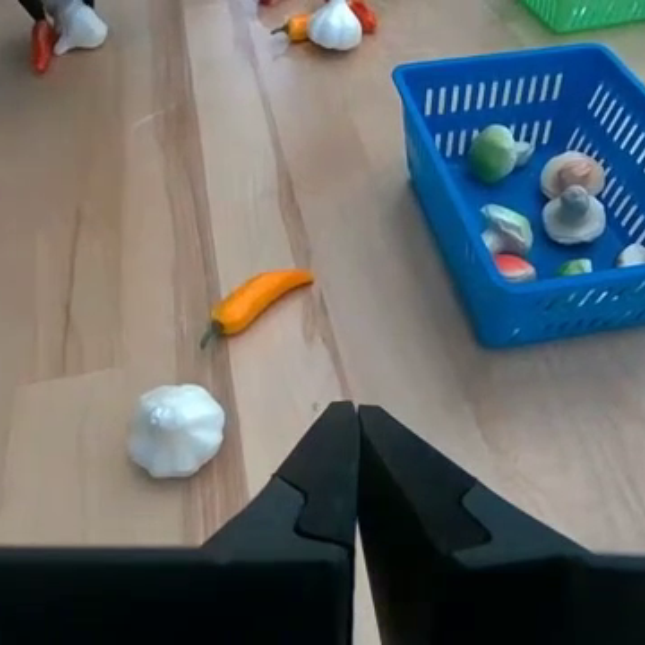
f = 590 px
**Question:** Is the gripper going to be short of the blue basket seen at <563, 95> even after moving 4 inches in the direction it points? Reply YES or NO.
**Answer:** YES

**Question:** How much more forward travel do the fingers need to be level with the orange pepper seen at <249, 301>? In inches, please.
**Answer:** 6.0 inches

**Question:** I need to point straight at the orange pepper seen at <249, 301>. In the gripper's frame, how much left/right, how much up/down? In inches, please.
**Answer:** Left by 1.4 inches, down by 1.0 inches

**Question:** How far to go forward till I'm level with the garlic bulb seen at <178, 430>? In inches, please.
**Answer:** 3.4 inches

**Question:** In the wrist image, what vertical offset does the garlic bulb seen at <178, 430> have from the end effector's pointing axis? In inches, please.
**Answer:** Down by 2.1 inches

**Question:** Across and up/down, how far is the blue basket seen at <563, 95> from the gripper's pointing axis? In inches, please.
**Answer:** Right by 5.0 inches, up by 2.5 inches

